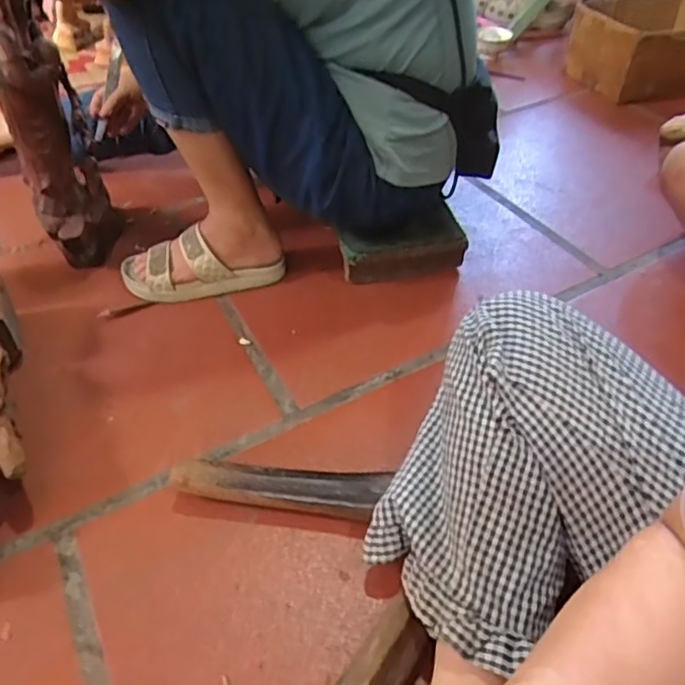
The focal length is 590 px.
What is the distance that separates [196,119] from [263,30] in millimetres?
123

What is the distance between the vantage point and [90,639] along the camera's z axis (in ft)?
1.74

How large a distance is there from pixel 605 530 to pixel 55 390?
60.8cm

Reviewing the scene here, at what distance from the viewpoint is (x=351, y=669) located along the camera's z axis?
1.566 ft

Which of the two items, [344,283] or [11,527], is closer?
[11,527]

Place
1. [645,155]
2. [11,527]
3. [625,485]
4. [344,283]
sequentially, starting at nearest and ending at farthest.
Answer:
1. [625,485]
2. [11,527]
3. [344,283]
4. [645,155]

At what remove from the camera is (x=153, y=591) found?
55.9 centimetres

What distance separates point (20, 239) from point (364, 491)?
711mm

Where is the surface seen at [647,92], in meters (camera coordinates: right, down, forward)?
(0.737, -0.605, 1.363)

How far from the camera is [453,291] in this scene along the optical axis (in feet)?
2.72

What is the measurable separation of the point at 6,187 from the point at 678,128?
4.091 feet

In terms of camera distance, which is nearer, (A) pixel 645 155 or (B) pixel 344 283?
(B) pixel 344 283

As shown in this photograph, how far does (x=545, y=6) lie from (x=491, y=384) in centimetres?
175.9

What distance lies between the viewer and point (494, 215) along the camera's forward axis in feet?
3.24

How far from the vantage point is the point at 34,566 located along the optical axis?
578 millimetres

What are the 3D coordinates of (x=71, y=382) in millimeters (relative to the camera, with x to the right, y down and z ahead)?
(-326, 47, 722)

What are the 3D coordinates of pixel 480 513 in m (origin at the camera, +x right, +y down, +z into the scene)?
(0.110, 0.135, 0.477)

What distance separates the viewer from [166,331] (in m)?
0.78

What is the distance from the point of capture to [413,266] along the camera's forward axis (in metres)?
0.83

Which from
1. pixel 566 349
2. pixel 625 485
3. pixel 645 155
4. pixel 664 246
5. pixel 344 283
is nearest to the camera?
pixel 625 485

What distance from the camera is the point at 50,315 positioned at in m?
0.80

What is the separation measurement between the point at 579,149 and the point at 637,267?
405 millimetres

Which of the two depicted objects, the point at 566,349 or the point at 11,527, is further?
the point at 11,527
